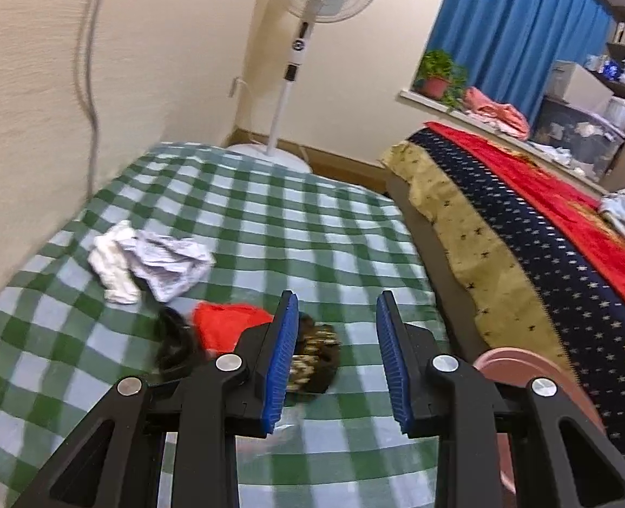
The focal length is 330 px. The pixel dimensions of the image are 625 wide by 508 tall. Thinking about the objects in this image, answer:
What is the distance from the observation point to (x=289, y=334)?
0.344 feet

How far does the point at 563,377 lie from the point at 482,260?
0.323 metres

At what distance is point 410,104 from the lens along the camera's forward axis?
1.500 meters

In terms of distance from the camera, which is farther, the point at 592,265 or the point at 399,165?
the point at 399,165

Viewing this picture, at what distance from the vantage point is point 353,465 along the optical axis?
218 millimetres

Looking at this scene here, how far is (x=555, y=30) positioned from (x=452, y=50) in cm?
99.1

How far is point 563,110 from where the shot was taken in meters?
1.776

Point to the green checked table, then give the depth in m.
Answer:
(295, 221), 0.497 m

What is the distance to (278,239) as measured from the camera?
44.0 cm

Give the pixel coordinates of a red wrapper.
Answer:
(225, 321)

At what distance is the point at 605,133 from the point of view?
1.542m

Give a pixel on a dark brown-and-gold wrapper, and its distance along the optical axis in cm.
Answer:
[317, 354], 25.7 cm

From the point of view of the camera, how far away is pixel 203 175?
20.38 inches

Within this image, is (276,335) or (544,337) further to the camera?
(544,337)

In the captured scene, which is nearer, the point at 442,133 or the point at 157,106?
the point at 157,106

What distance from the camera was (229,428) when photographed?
0.070 m

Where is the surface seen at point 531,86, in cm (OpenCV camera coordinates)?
(166.2, -124.1, 190.4)

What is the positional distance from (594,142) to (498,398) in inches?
101.44

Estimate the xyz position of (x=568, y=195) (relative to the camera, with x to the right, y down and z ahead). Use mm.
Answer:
(819, -165, 826)

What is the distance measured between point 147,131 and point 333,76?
114.0 cm

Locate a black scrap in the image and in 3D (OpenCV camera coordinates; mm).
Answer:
(173, 343), at (-113, 74, 249)
